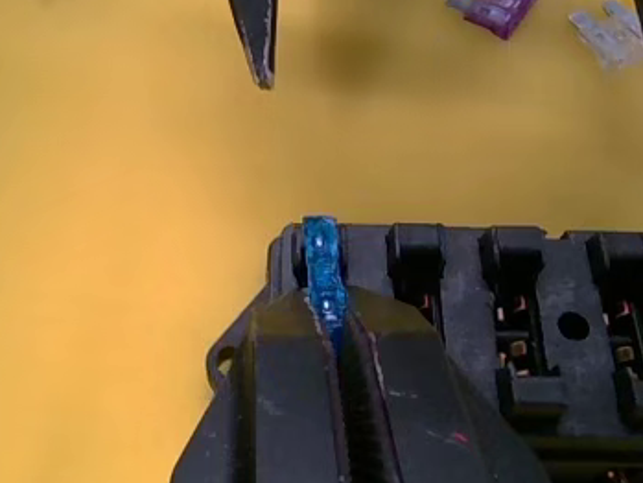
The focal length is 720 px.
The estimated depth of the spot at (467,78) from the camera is 0.18 meters.
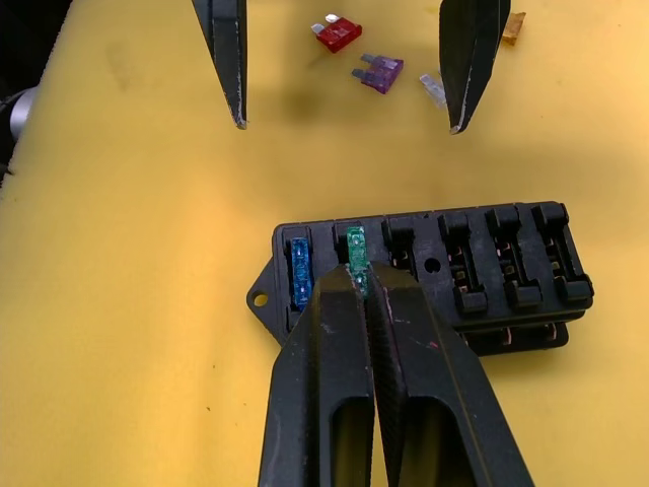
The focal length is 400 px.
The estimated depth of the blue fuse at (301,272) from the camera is 0.12 meters.
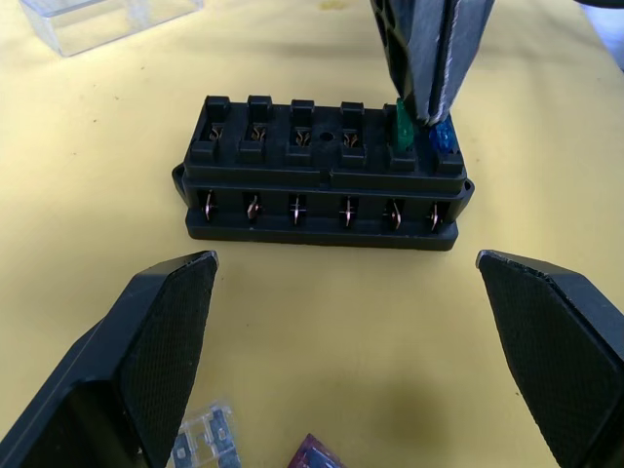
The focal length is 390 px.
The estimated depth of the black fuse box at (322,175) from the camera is 0.12 meters.
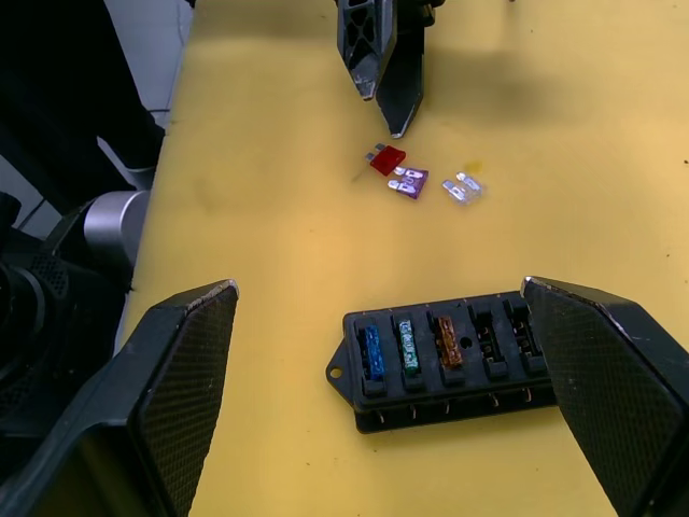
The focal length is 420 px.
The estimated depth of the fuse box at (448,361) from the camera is 0.16 meters.
